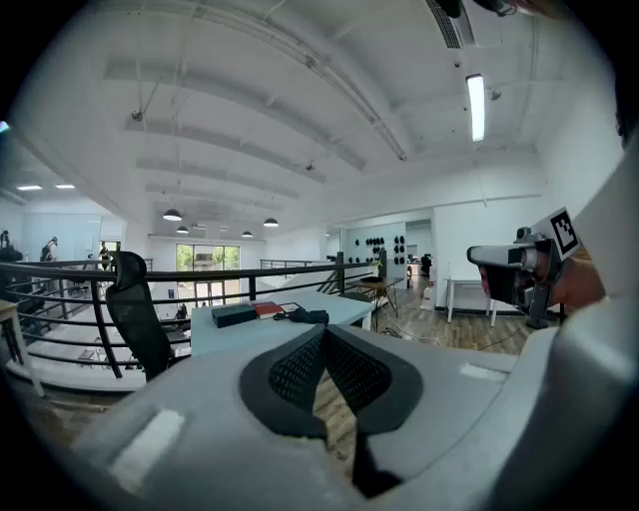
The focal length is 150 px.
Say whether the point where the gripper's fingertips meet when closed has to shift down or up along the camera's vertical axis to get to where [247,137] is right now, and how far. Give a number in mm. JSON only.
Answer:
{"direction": "up", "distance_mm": 2628}

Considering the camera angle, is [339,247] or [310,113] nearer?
[310,113]

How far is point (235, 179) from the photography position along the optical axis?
4.102 m

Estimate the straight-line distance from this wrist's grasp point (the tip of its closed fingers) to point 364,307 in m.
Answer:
1.105

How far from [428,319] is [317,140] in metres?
4.136

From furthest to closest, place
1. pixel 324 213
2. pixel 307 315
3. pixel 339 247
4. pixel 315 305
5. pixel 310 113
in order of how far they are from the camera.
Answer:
pixel 339 247 > pixel 324 213 > pixel 310 113 > pixel 315 305 > pixel 307 315

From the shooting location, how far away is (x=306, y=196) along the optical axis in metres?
5.589

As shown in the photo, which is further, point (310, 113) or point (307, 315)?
point (310, 113)

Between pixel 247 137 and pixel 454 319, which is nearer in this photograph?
pixel 454 319

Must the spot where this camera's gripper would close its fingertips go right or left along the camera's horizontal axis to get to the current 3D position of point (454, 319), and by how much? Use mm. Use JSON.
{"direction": "right", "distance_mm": 2320}

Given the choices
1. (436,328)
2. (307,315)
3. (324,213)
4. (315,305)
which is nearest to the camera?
(307,315)

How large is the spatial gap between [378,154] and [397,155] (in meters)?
0.529

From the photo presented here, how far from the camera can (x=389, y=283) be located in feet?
6.798

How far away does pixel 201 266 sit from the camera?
5.711 meters

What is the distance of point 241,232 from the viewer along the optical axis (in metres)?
6.599

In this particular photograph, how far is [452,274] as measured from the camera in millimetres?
2318

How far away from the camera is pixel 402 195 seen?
316.2 centimetres

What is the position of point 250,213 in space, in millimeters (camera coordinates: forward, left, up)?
(6230, 3193, 1686)

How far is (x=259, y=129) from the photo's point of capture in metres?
2.531

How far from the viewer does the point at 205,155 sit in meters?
2.905

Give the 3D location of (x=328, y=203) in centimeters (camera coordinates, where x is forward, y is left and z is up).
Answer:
(480.8, -23.2, 157.3)

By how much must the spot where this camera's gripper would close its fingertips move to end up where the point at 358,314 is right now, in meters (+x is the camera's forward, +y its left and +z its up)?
(0.896, -0.255, -0.402)

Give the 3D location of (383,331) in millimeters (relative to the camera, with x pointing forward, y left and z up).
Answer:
(2003, -926, -1215)

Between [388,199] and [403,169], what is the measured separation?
2.768ft

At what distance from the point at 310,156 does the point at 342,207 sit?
1729 millimetres

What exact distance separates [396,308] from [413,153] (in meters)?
3.536

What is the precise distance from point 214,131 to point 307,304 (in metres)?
3.918
